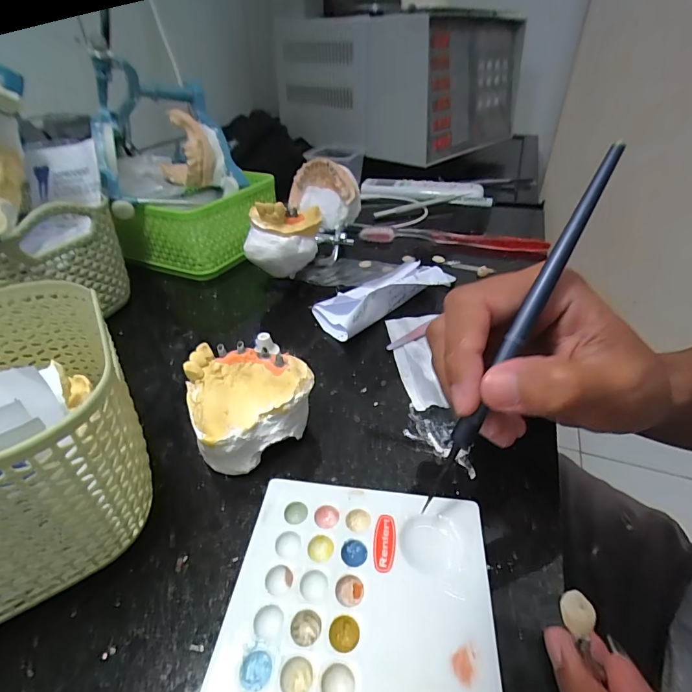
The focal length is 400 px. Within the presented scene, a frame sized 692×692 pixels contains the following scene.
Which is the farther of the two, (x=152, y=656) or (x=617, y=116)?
(x=617, y=116)

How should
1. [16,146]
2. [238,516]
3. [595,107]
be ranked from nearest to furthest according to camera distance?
[238,516] < [16,146] < [595,107]

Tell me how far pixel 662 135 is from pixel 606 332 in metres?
1.32

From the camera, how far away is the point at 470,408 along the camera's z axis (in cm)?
15.3

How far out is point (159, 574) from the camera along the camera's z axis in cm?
16.5

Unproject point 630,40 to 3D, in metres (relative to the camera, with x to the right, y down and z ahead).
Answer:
(0.696, -0.749, 0.981)

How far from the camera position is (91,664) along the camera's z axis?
14.1 cm

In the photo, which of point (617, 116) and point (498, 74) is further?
point (617, 116)

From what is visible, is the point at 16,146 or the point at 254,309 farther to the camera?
the point at 254,309

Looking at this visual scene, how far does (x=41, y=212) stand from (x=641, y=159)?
1.41m

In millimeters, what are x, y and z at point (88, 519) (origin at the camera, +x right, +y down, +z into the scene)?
(-91, 61, 141)

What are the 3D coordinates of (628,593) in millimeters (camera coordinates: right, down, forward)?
(264, 230, 373)

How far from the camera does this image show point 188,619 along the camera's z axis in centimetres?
15.2

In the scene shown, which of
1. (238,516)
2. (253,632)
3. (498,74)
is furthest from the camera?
(498,74)

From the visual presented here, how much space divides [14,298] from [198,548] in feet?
0.47

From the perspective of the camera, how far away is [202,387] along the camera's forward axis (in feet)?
0.68

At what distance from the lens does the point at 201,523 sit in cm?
18.3

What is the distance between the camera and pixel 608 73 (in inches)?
39.65

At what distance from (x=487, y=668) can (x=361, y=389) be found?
0.486 ft

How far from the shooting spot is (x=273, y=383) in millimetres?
207

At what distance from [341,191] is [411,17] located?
355 mm

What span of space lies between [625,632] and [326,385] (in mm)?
354

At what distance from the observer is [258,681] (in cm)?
12.8
